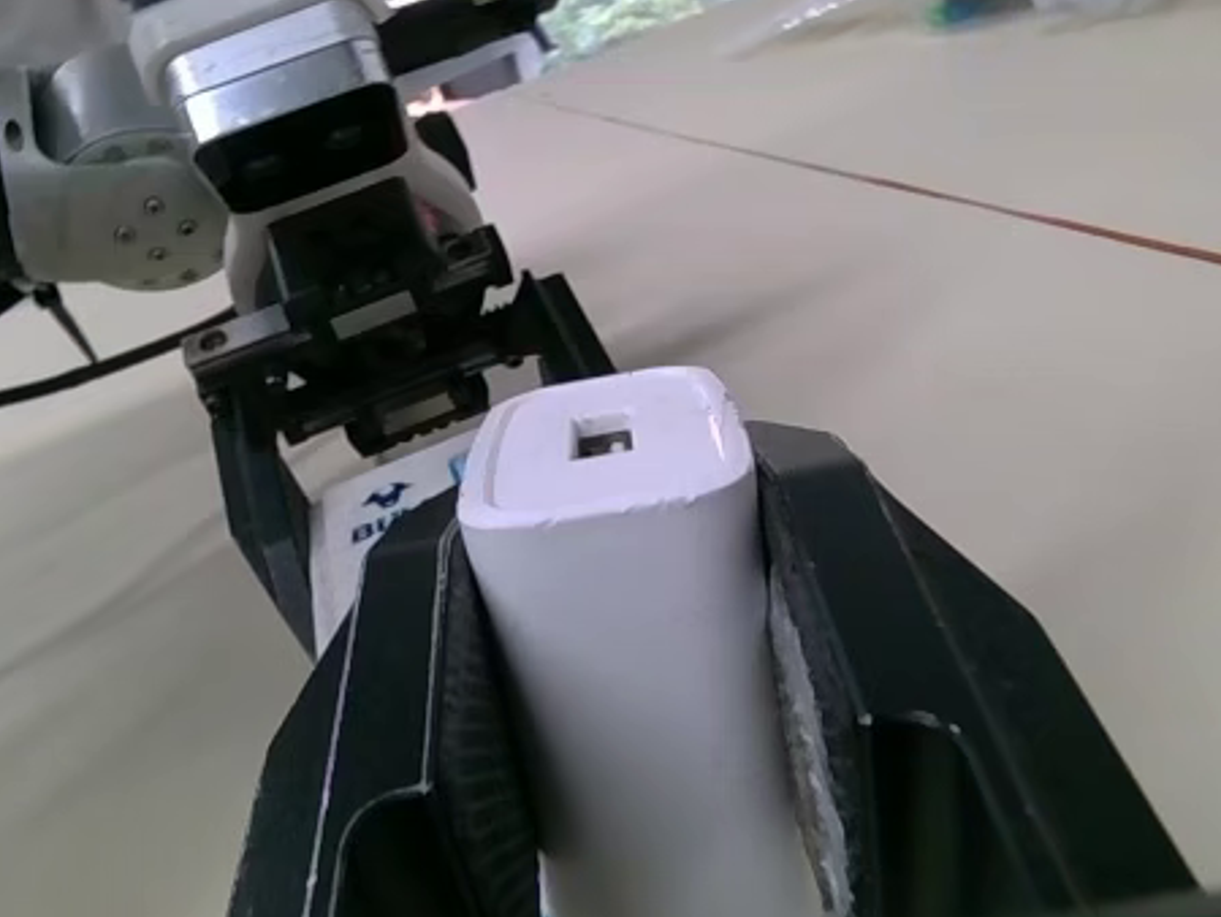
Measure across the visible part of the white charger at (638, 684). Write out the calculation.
Actual size: about 1.8 cm
Endpoints: (526, 707), (771, 658)
Apparent size = sqrt((771 - 526)^2 + (707 - 658)^2) = 250 px
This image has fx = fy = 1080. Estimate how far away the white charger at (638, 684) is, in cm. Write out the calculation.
Depth = focal length * actual size / apparent size = 1080 * 1.8 / 250 = 7.8 cm
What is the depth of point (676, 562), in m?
0.074
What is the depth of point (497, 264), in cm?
23.5
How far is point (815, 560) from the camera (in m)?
0.069
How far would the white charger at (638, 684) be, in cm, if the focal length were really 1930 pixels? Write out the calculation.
Depth = focal length * actual size / apparent size = 1930 * 1.8 / 250 = 13.9 cm
